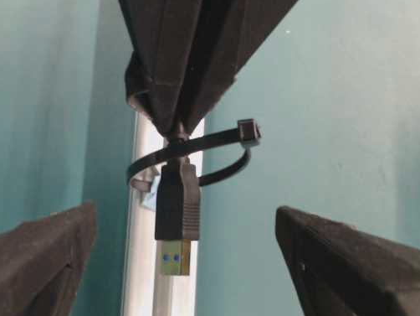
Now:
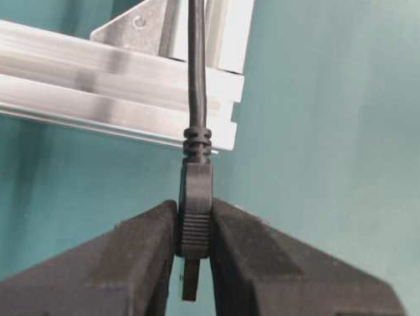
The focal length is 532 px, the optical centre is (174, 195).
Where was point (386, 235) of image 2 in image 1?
out of view
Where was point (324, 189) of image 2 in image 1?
out of view
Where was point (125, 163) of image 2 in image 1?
out of view
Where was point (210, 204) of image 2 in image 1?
moved
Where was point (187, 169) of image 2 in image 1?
moved
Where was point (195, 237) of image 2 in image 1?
moved
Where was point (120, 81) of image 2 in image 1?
out of view
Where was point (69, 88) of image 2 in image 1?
out of view
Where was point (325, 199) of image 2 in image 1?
out of view
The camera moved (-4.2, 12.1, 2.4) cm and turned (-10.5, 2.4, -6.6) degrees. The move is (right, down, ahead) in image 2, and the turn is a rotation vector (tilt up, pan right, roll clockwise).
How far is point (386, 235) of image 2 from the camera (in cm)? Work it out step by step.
In image 1: out of view, so can't triangulate
Estimated depth ≈ 25.1 cm
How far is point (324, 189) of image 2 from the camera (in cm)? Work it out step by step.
In image 1: out of view, so can't triangulate
Estimated depth ≈ 24.4 cm
